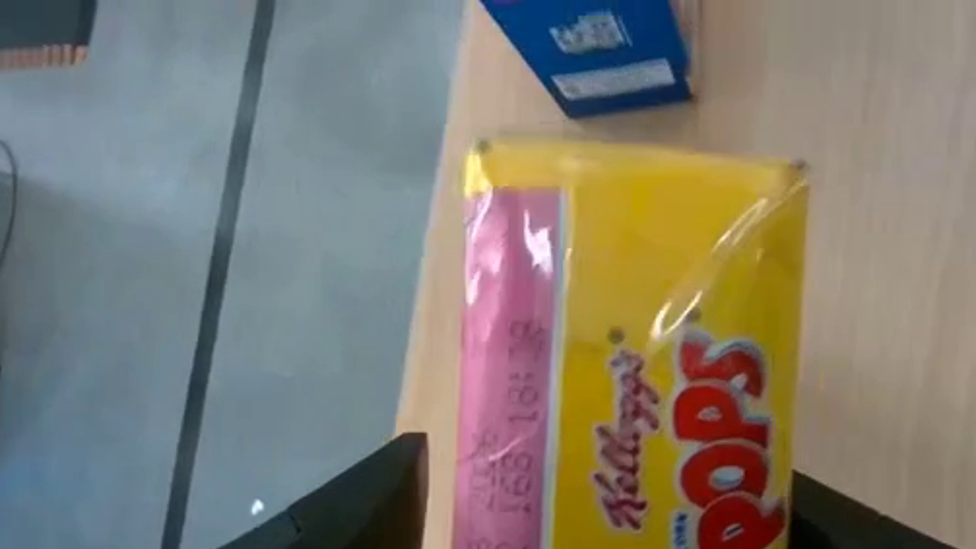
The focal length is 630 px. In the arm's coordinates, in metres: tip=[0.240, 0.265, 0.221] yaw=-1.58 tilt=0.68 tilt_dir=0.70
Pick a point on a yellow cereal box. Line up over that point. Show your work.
Yellow cereal box: pixel (635, 241)
Spot straight below the gripper: (570, 464)
Error right in the picture ≈ 0.024 m
Error up in the picture ≈ 0.025 m
Picture right, in the arm's axes = (cos(yaw), sin(yaw)) = (cos(-1.58), sin(-1.58)) = (-0.009, -1.000)
Picture up, in the arm's axes = (-sin(yaw), cos(yaw)) = (1.000, -0.009)
Move = error right × picture right + error up × picture up = 0.024 × (-0.009, -1.000) + 0.025 × (1.000, -0.009) = (0.025, -0.024) m
Target = tip + move = (0.240, 0.265) + (0.025, -0.024) = (0.265, 0.241) m
Length of the move = √(0.025² + (-0.024)²) = 0.035 m
Lined up before the move (within 0.02 m)? 0.035 ≥ 0.02, so no
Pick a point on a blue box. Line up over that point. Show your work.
Blue box: pixel (600, 47)
Spot straight below the gripper: (570, 464)
Error right in the picture ≈ -0.006 m (measured in the arm's xy plane; from this camera angle, the point appears right of the landing spot)
Error up in the picture ≈ 0.107 m
Picture right, in the arm's axes = (cos(yaw), sin(yaw)) = (cos(-1.58), sin(-1.58)) = (-0.009, -1.000)
Picture up, in the arm's axes = (-sin(yaw), cos(yaw)) = (1.000, -0.009)
Move = error right × picture right + error up × picture up = -0.006 × (-0.009, -1.000) + 0.107 × (1.000, -0.009) = (0.107, 0.005) m
Target = tip + move = (0.240, 0.265) + (0.107, 0.005) = (0.347, 0.270) m
Length of the move = √(0.107² + 0.005²) = 0.107 m
Lined up before the move (within 0.02 m)? 0.107 ≥ 0.02, so no
